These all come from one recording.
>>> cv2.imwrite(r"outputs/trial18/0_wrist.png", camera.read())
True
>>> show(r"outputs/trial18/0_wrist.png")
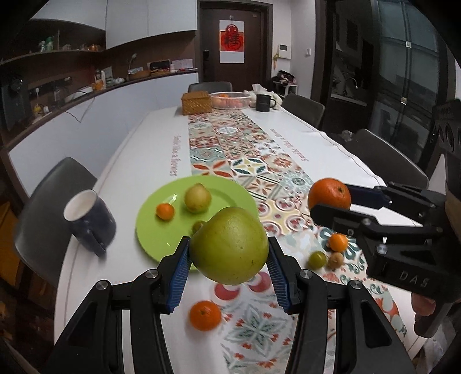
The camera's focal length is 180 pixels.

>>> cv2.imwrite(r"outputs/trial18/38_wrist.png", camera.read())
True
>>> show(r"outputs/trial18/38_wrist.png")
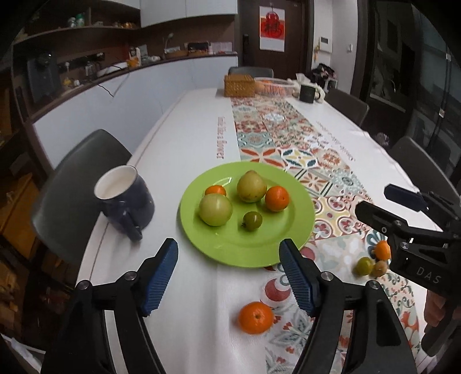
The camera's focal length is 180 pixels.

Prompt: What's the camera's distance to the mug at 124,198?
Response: 21.7 cm

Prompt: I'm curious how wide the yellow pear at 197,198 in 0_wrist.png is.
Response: 4.9 cm

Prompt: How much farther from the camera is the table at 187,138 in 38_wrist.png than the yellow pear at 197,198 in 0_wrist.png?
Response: 19.0 cm

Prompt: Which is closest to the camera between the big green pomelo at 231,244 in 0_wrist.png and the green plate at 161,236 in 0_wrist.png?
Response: the big green pomelo

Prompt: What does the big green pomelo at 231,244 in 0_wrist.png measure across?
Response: 4.4 cm

